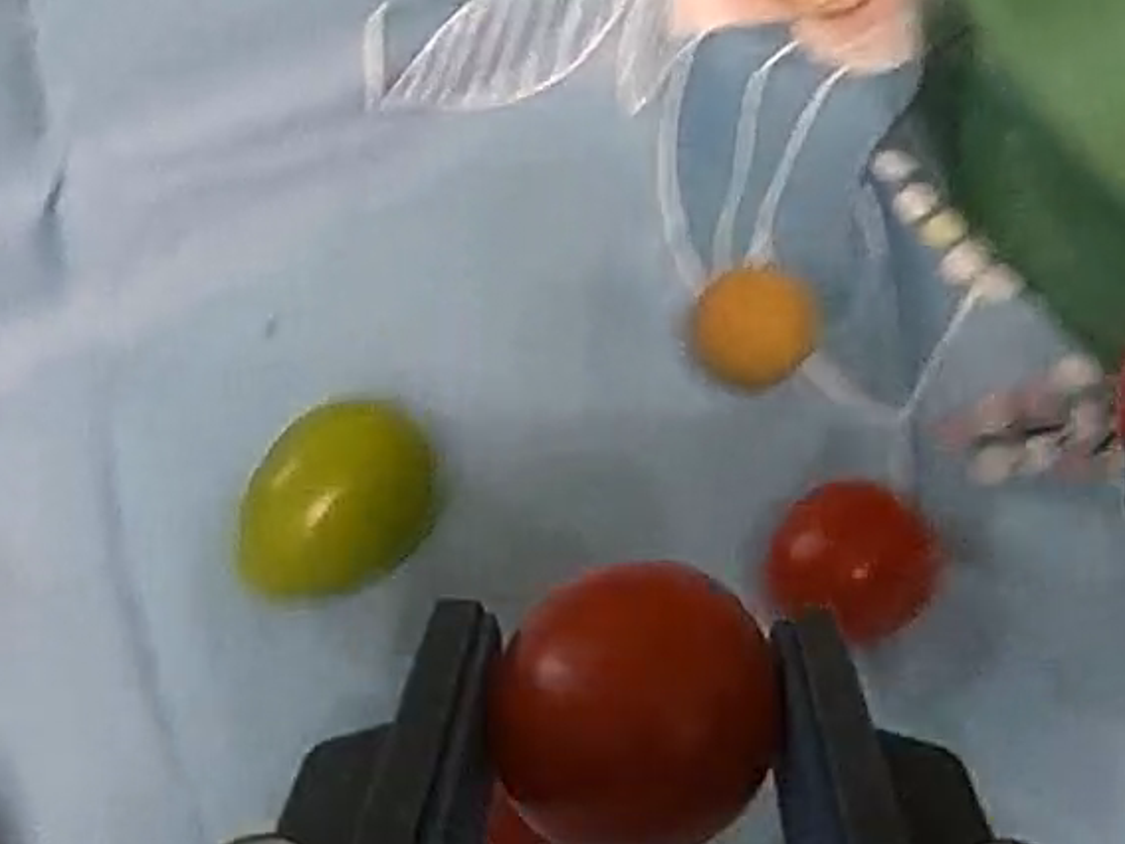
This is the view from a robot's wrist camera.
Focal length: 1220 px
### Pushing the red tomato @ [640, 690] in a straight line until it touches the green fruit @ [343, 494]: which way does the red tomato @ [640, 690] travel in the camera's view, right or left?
left

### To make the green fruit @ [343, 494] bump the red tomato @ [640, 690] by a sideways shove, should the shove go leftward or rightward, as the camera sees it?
rightward

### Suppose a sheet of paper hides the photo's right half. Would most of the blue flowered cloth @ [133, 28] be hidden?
no

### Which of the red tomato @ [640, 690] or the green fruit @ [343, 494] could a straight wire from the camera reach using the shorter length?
the red tomato

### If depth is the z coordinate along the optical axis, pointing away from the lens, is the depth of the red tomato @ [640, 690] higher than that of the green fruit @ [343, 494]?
no

